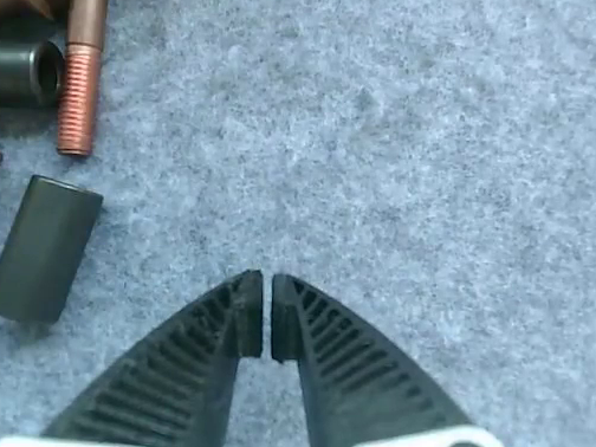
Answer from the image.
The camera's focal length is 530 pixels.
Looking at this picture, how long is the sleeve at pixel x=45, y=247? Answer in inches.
1.4 in.
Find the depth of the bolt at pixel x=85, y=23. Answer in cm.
14.5 cm.
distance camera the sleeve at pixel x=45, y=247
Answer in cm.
13.8 cm.
